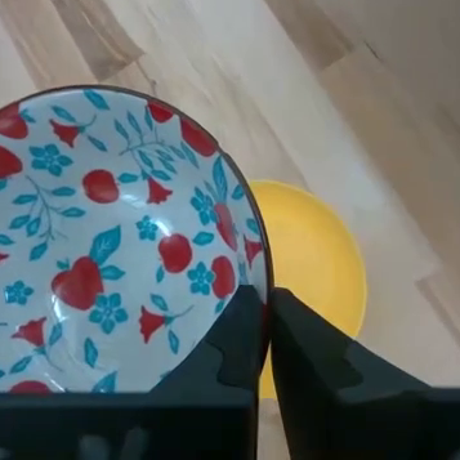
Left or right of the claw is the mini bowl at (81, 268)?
Left.
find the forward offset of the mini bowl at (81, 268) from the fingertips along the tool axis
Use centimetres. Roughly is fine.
3 cm.
